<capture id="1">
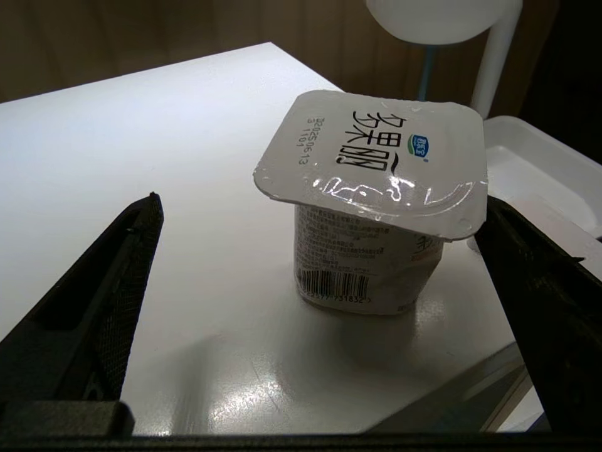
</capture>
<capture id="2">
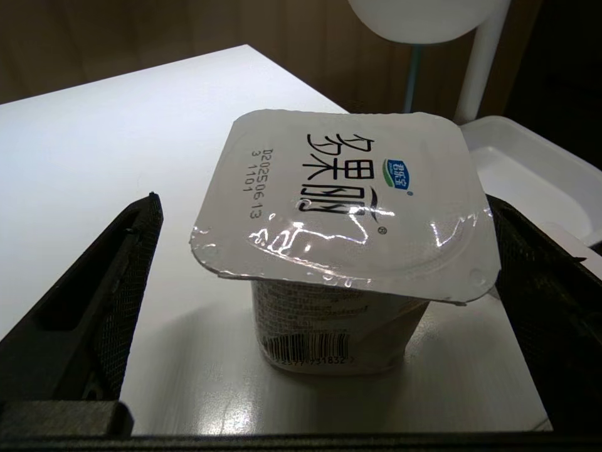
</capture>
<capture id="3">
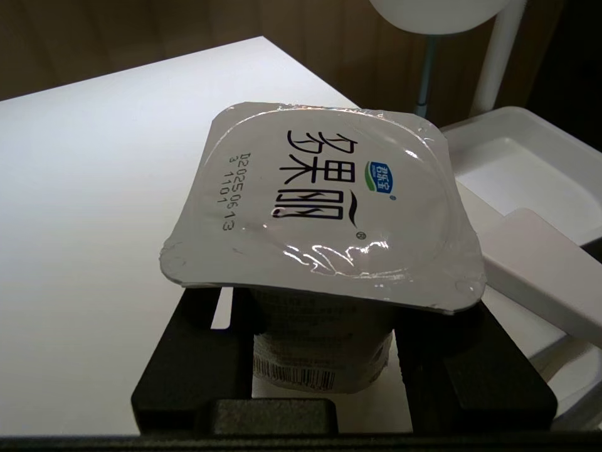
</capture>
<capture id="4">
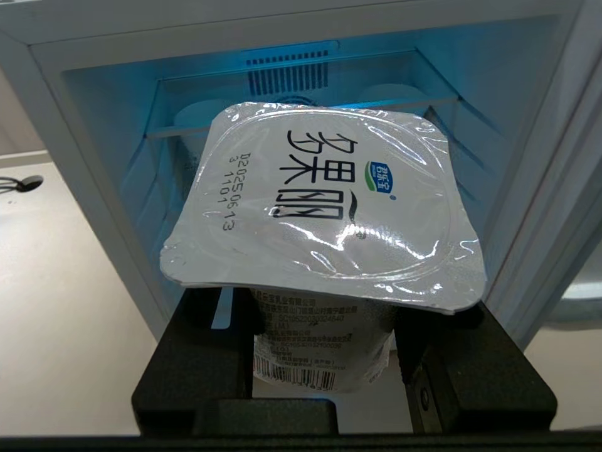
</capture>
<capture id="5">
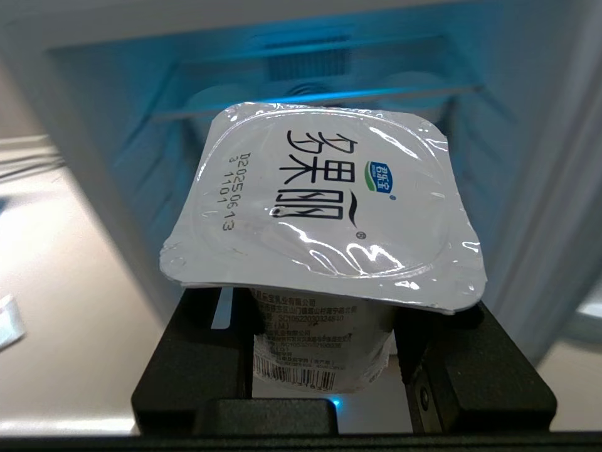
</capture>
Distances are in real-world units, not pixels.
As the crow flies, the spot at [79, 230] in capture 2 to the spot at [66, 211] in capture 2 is 1.8 centimetres.
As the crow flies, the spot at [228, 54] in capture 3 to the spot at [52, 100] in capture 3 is 15.2 centimetres.
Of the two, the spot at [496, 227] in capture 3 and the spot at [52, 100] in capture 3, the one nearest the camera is the spot at [496, 227] in capture 3.
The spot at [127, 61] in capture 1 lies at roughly 55.8 centimetres from the camera.
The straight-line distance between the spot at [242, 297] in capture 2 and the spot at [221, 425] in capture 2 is 4.8 centimetres.
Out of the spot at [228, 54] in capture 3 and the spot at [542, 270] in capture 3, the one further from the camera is the spot at [228, 54] in capture 3.
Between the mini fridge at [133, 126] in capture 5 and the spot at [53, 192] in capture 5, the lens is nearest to the mini fridge at [133, 126] in capture 5.
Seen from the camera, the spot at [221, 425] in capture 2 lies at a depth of 11.9 centimetres.
